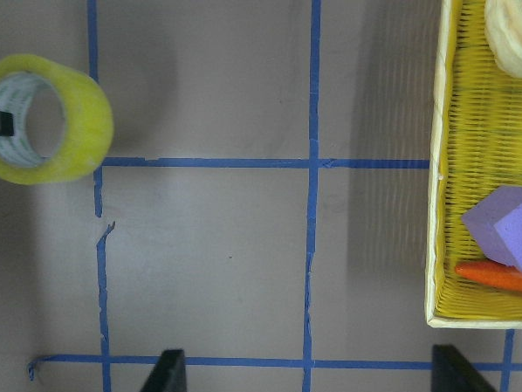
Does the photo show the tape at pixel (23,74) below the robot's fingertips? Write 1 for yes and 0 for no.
0
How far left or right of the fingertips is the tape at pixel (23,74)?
left by 9.3 inches
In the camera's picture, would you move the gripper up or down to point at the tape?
up
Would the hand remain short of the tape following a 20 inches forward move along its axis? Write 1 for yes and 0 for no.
0
